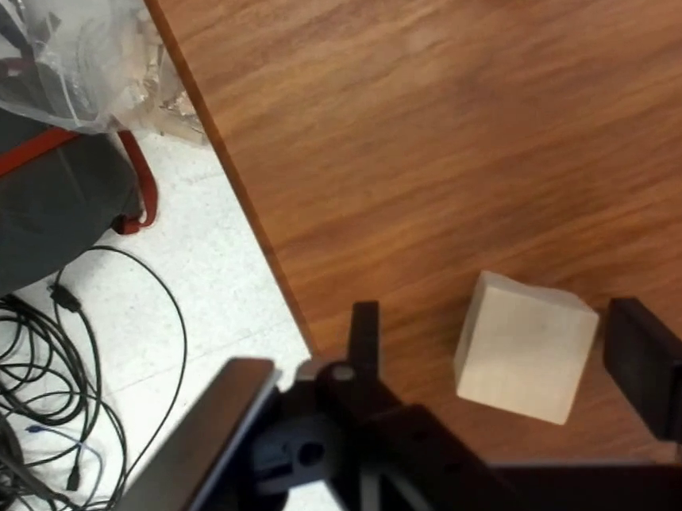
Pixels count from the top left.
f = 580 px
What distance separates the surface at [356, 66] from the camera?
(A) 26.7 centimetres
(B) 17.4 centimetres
(B)
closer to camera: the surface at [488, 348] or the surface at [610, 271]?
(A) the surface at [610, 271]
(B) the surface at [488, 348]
(B)
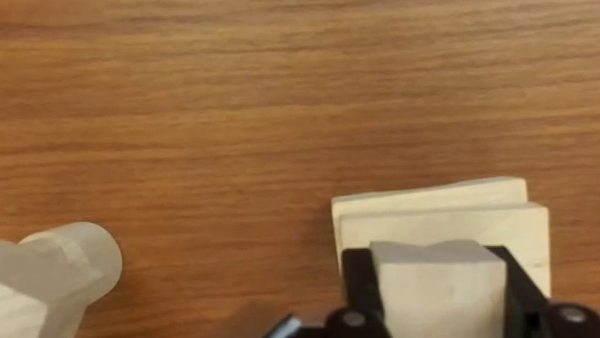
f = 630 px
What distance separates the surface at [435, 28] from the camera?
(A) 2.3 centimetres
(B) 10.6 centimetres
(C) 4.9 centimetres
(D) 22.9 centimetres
(D)
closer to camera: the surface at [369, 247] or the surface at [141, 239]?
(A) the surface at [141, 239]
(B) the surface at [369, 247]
(B)
